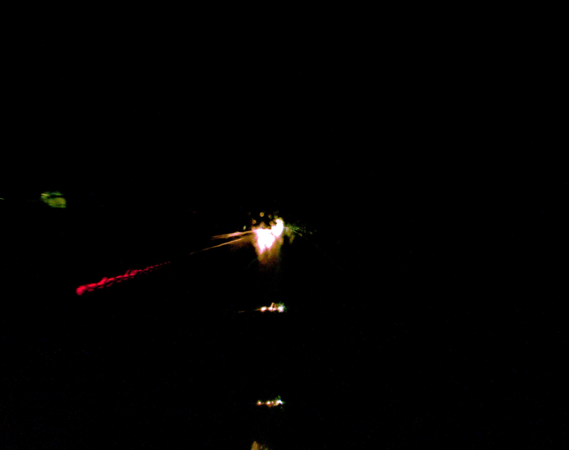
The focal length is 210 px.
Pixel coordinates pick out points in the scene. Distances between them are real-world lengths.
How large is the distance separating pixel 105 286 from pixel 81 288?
292mm

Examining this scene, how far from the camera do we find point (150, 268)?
11.4 ft

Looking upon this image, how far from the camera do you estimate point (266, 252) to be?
469 inches

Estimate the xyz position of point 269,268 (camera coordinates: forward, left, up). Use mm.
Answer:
(7643, 688, -1582)

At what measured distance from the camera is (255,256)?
33.6ft

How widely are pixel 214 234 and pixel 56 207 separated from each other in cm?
1199

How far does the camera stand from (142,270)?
3287 mm

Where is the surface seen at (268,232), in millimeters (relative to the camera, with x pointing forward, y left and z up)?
(33589, 3227, -1380)

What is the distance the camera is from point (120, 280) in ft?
9.33

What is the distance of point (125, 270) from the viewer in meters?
3.02

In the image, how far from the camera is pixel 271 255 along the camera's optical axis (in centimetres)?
1066

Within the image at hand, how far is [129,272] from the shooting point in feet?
10.0

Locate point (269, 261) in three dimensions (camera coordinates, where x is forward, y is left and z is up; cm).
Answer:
(898, 80, -157)

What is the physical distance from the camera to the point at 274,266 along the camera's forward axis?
310 inches
